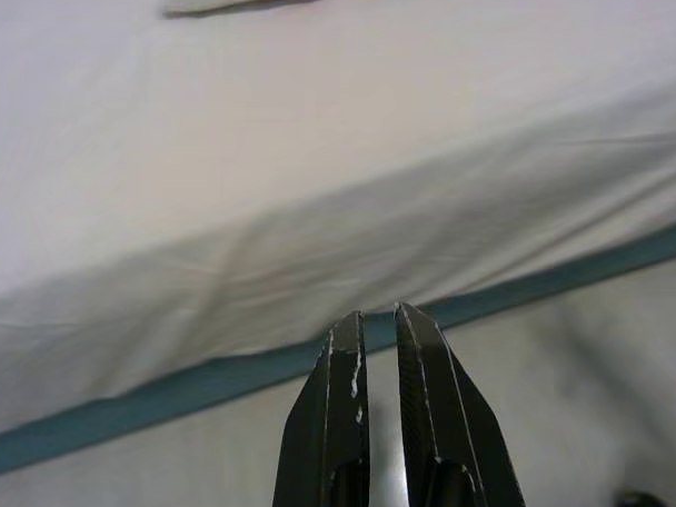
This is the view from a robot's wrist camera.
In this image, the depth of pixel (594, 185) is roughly 0.35 meters.
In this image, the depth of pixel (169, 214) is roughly 0.30 meters.
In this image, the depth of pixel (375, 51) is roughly 0.34 meters.
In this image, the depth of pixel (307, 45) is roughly 0.35 meters.
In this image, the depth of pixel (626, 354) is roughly 0.77 meters.
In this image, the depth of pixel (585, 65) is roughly 0.31 meters.
